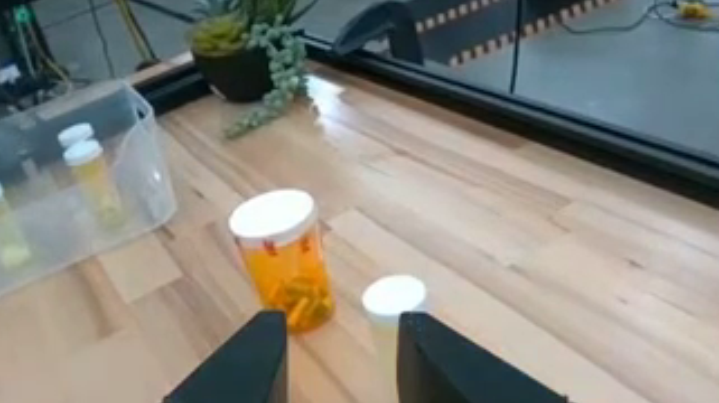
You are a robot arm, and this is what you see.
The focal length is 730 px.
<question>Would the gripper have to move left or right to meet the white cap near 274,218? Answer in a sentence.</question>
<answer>Relative to the gripper, the white cap near 274,218 is on the left.</answer>
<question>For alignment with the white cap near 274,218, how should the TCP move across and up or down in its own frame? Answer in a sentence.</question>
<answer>To line the gripper up with the white cap near 274,218 in its own frame, it should move 0.016 m left and 0.077 m down.</answer>
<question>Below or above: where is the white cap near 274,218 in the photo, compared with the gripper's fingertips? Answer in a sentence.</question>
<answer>The white cap near 274,218 appears above the gripper's fingertips in the photo.</answer>
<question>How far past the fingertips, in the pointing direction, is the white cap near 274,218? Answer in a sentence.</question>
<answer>The along-axis distance from the fingertips to the white cap near 274,218 works out to 0.256 m.</answer>
